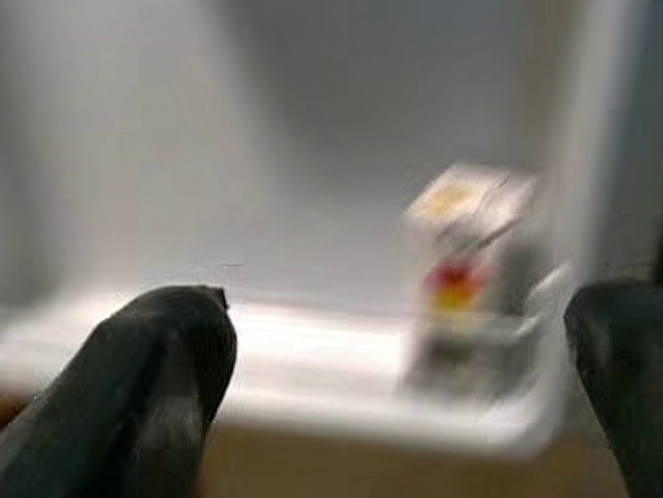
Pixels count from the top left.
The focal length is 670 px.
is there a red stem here No
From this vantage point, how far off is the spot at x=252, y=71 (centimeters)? 28.2 centimeters
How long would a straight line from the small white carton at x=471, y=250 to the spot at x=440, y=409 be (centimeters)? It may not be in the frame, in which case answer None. 7.3 centimeters
